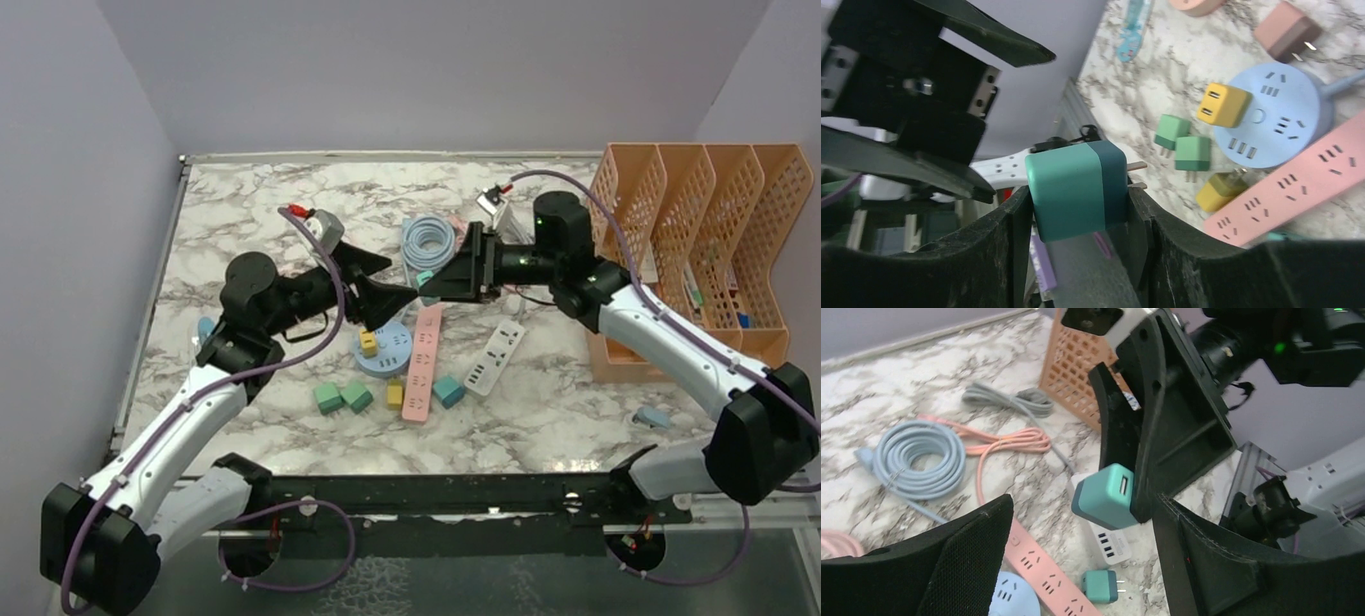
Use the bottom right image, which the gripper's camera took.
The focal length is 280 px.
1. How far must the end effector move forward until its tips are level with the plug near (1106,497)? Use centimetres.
Roughly 0.9 cm.
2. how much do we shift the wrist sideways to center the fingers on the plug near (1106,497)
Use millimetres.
Probably 14 mm right.
